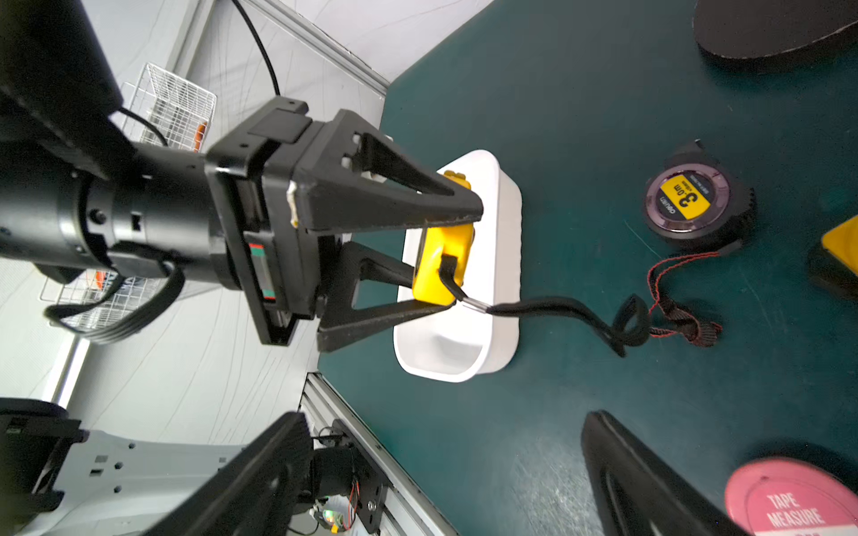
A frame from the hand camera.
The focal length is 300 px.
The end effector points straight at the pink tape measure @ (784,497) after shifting 19 centimetres right and 9 centimetres down.
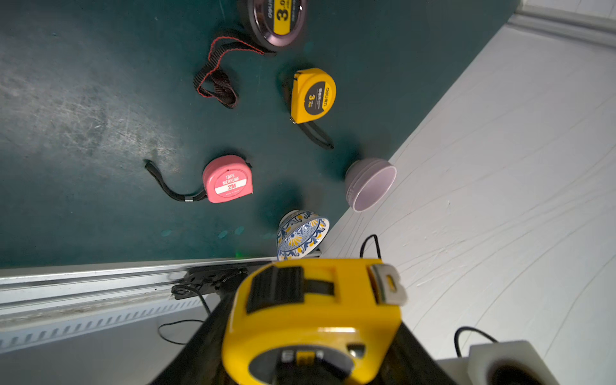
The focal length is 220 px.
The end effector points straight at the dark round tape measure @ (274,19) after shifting 2 centimetres left and 12 centimetres up.
